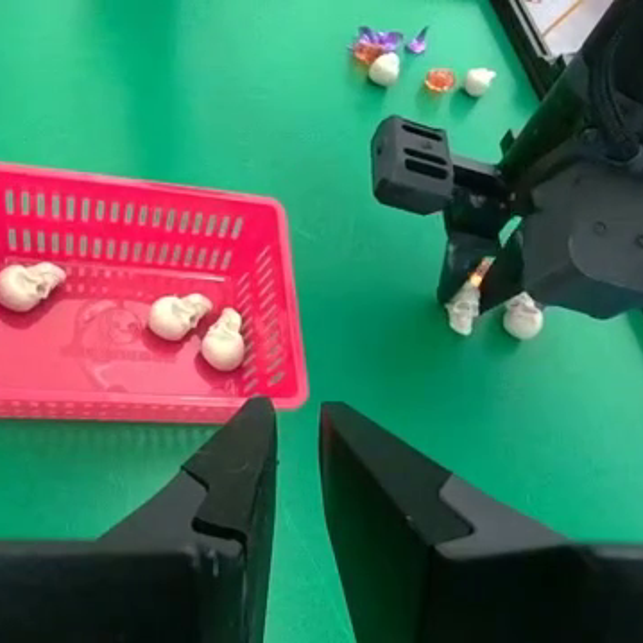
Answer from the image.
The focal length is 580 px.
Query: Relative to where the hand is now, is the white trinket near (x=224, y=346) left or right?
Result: left
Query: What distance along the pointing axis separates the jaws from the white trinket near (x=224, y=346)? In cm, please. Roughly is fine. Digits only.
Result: 17
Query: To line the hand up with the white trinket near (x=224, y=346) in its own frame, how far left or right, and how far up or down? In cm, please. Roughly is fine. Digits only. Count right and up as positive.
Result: [-2, -6]
